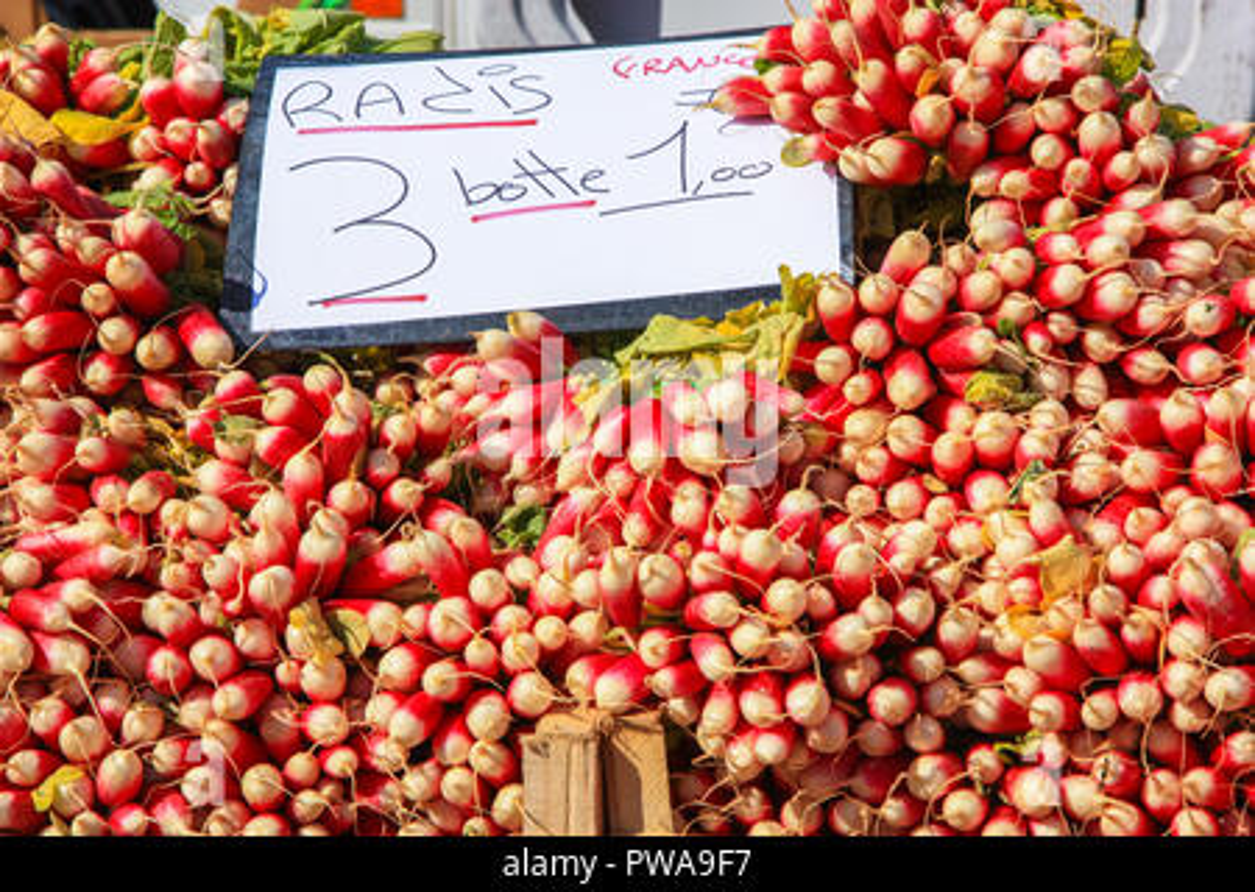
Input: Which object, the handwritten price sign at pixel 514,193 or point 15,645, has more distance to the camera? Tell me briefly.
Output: The handwritten price sign at pixel 514,193, I'd say.
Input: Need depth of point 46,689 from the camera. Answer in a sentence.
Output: It's roughly 0.722 m from the lens.
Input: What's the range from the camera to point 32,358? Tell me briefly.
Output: Somewhere near 0.786 m.
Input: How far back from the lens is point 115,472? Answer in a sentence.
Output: Point 115,472 sits about 0.774 m away.
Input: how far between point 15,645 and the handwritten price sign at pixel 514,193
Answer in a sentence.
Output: My estimate is 0.305 m.
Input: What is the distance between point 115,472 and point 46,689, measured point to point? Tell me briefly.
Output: approx 0.104 m
